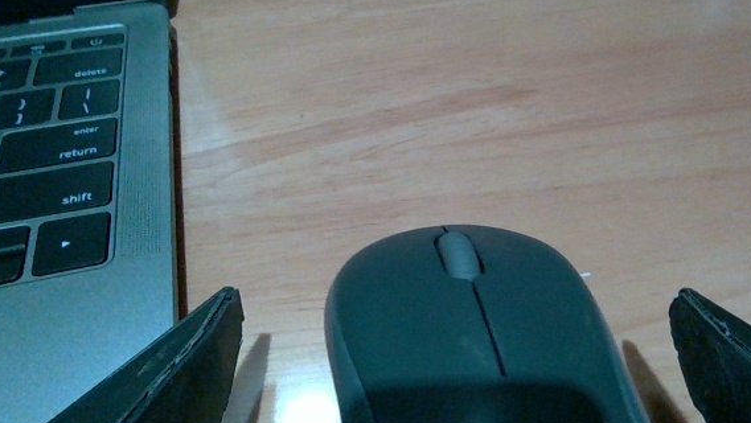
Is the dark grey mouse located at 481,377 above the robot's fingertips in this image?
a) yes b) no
b
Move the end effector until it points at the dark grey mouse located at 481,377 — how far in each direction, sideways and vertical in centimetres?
Right by 0.4 centimeters / down by 0.1 centimeters.
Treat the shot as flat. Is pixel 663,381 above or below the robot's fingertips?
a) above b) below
b
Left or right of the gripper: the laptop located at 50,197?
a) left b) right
a
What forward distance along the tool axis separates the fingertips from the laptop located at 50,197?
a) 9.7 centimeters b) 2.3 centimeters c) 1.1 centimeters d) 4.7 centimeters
d
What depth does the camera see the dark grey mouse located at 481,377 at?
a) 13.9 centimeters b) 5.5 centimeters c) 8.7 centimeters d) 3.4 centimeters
c
